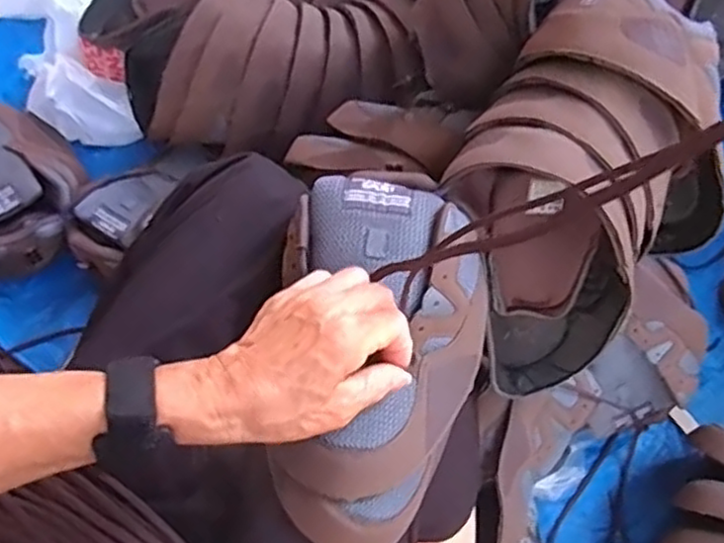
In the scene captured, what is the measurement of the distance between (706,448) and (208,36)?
2.157ft

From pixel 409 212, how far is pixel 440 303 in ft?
0.196

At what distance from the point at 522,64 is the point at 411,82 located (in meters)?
0.218

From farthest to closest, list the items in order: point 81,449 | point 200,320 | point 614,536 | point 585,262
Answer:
1. point 614,536
2. point 585,262
3. point 200,320
4. point 81,449

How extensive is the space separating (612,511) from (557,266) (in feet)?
1.161

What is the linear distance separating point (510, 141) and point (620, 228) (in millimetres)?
96

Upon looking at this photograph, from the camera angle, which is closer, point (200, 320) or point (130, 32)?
point (200, 320)

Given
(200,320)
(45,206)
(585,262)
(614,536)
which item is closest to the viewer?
(200,320)

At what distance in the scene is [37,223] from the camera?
774mm

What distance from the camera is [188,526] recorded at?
42.6 cm

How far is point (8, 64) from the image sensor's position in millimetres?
967

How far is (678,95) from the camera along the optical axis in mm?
458

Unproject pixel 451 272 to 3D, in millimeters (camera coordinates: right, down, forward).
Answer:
(55, 2, 419)

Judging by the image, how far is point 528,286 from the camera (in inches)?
21.57

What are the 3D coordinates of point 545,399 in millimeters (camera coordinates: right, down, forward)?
(171, 119, 618)

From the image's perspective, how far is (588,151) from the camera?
0.453 meters

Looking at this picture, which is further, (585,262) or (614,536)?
(614,536)

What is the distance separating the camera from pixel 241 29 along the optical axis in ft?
2.440

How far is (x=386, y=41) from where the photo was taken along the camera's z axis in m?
0.741

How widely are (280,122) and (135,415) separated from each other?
1.664 ft

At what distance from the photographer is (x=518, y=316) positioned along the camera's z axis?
555mm

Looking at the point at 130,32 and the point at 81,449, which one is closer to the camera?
the point at 81,449

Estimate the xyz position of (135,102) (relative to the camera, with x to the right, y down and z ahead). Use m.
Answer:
(-0.284, -0.208, 0.901)
